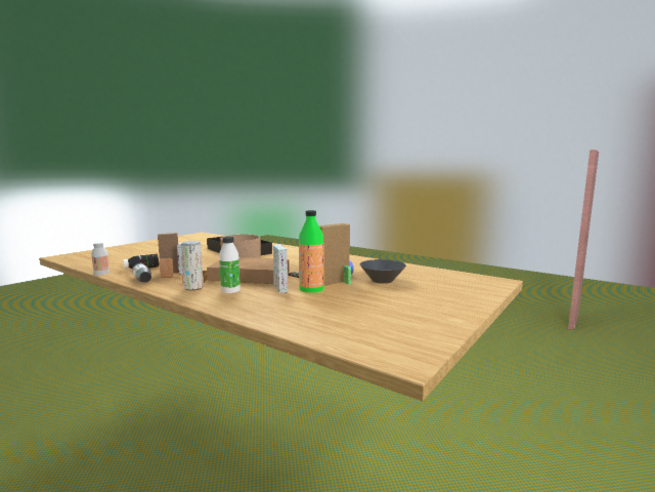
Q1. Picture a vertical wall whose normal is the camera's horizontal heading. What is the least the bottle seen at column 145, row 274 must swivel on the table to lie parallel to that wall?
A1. About 56°.

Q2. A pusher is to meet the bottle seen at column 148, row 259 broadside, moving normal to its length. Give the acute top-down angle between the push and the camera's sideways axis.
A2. About 58°.

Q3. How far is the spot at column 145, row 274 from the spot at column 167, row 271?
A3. About 8.3 cm.

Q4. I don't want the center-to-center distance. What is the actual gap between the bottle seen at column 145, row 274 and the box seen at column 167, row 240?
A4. About 3.8 cm.

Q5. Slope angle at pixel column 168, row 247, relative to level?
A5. About 90°.

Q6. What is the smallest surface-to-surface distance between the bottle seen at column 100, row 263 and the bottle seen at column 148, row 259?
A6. About 4.3 cm.

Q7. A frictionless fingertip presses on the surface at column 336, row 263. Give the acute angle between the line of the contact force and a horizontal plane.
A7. About 0°.

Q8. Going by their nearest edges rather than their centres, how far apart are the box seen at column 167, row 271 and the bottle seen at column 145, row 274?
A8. About 2.9 cm.

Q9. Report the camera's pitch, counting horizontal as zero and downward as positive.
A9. About 11°.

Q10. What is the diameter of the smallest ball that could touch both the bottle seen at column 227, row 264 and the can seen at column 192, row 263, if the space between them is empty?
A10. About 5.8 cm.

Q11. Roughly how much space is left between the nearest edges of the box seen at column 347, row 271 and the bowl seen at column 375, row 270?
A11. About 3.4 cm.

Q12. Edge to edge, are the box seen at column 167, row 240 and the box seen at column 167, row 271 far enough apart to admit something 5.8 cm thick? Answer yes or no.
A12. No.

